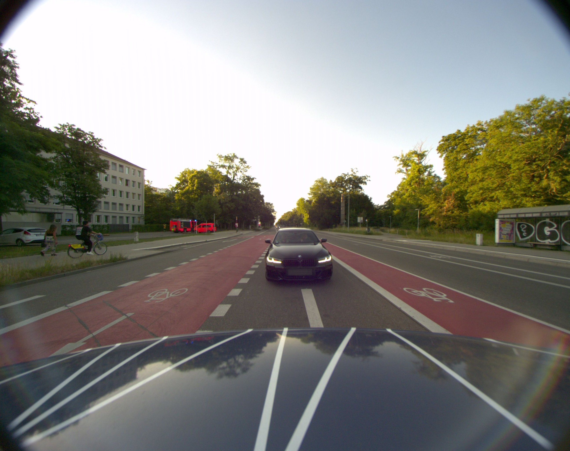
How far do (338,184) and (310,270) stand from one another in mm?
66958

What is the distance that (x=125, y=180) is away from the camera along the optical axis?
168 ft

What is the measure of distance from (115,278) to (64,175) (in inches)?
1109

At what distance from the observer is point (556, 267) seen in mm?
8709

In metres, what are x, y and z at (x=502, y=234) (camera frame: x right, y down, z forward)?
(16.95, 0.51, 15.71)

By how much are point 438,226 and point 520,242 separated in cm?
1663

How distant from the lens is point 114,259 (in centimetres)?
909

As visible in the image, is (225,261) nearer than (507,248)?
Yes

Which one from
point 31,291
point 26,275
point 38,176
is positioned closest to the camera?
point 31,291

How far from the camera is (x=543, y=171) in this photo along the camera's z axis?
21312 mm

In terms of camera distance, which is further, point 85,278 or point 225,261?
point 225,261

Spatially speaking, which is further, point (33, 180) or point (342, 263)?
point (33, 180)

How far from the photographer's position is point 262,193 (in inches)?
2273

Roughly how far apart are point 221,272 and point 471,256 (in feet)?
45.5

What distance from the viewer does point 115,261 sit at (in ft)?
29.4

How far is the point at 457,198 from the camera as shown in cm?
2964

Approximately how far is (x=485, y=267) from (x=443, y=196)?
26712mm

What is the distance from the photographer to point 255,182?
58.5 meters

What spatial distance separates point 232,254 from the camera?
1208cm

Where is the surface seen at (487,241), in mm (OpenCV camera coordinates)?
(17846, 1175, 17711)

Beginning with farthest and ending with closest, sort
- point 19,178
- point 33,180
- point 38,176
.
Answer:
1. point 38,176
2. point 33,180
3. point 19,178

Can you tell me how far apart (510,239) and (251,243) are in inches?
831

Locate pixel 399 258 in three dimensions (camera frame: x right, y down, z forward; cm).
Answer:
(592, 160, 1043)
